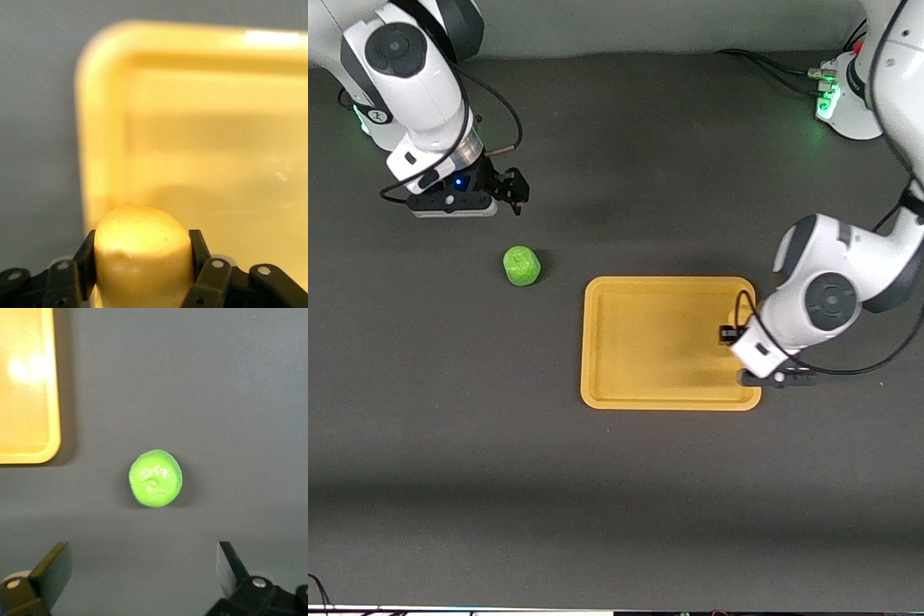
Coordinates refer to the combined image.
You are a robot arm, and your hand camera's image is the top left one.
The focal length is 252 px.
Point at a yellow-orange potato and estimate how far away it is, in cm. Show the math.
Position in the image: (141, 249)
Opposite edges: (94, 258), (192, 258)
Apparent span = 192 - 94 = 98 px
Real span ≈ 5.1 cm
Distance from the camera = focal length * real span / apparent span = 252 * 5.1 / 98 = 13.1 cm
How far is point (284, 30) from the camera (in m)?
0.176
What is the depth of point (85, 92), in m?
0.173
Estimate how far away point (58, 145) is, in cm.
18.4
